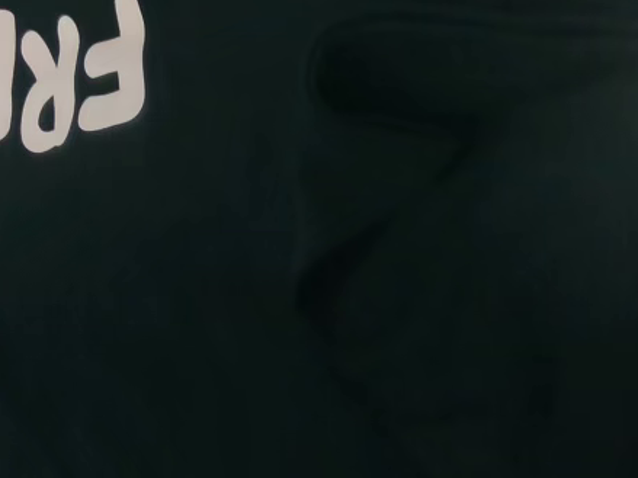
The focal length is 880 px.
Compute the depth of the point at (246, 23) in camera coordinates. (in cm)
28.0 cm
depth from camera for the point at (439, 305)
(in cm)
22.3 cm
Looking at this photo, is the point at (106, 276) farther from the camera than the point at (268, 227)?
yes
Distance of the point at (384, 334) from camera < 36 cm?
yes
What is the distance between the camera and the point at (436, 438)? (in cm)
21.8 cm
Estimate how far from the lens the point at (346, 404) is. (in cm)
23.4 cm
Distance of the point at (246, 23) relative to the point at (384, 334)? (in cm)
11.2 cm
